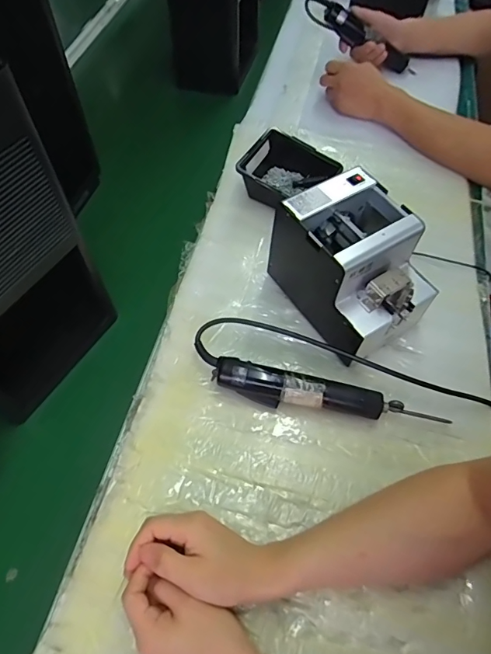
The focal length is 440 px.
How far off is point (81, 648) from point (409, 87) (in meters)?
1.069

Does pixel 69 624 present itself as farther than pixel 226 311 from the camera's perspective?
No

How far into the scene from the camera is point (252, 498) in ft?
1.585

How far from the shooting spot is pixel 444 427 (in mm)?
529

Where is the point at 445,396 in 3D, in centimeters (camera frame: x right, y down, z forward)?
(24.1, 8.4, 53.5)

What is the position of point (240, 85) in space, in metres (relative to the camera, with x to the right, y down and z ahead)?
(-0.011, -0.502, 0.922)

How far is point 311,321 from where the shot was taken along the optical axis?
58.8 centimetres

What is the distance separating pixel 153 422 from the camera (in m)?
0.525

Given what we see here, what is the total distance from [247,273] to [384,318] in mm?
217

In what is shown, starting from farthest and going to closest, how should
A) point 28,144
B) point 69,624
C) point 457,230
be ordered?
point 457,230, point 69,624, point 28,144

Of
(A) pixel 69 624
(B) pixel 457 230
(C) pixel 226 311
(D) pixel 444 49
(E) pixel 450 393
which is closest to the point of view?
(A) pixel 69 624

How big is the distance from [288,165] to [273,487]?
20.18 inches

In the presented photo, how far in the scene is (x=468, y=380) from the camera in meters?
0.557

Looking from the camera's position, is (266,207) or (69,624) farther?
(266,207)

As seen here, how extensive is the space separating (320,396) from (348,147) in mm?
510

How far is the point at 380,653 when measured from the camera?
1.370ft

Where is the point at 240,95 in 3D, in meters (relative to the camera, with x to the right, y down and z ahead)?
(-0.011, -0.487, 0.931)

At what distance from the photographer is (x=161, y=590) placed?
1.266 ft

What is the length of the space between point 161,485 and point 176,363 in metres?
0.152

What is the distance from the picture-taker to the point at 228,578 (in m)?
0.382

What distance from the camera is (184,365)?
0.571 metres

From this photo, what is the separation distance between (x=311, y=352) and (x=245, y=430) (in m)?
0.138

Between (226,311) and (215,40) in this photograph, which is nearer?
(226,311)
